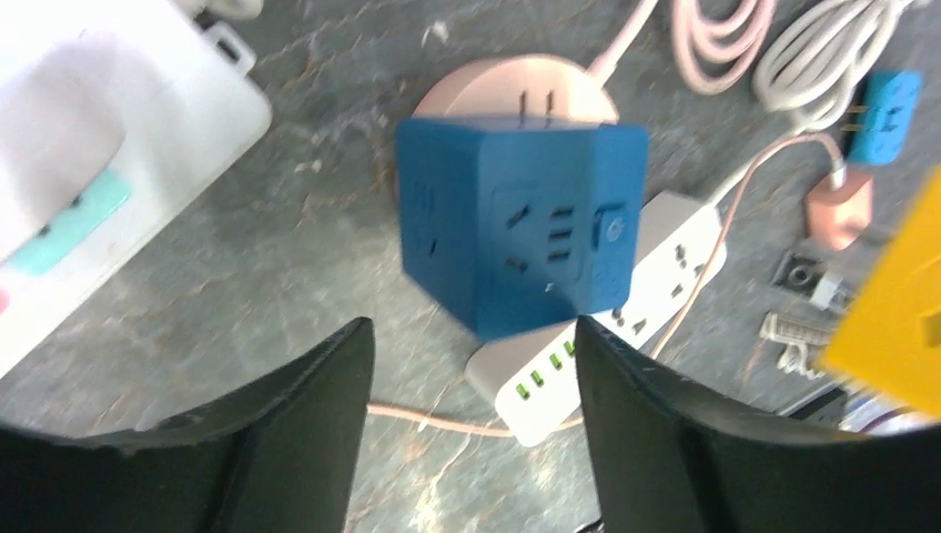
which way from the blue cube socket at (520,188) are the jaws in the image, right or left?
Left
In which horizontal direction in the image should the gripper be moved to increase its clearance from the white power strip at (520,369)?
Left
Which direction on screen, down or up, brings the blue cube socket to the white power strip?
Down
